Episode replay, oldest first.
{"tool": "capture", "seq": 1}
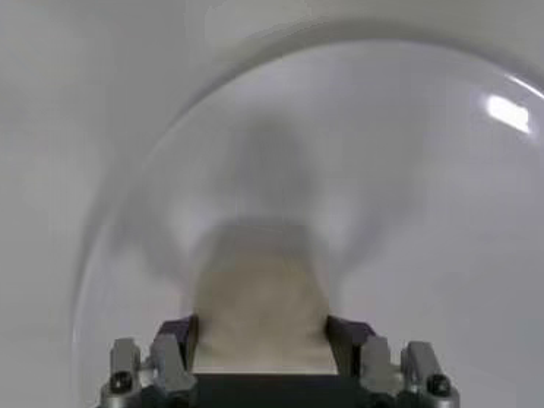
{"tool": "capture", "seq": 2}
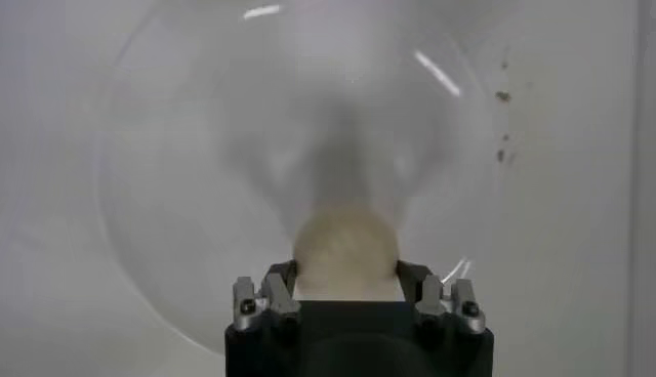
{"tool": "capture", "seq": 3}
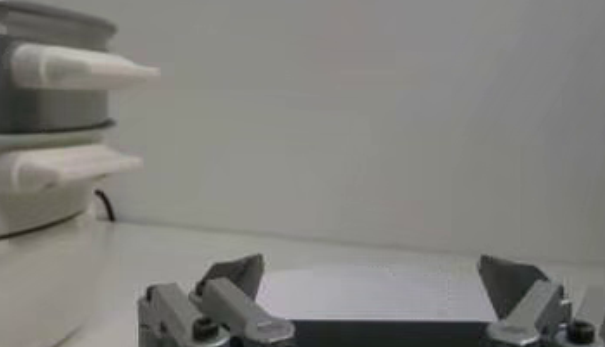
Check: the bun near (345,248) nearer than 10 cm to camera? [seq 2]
no
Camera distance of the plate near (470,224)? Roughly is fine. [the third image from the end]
27 cm
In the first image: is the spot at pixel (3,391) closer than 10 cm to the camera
no
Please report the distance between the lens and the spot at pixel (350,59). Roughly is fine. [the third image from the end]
25 cm
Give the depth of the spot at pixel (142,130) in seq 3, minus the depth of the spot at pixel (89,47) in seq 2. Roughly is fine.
46 cm
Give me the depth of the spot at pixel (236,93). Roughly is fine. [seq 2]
27 cm
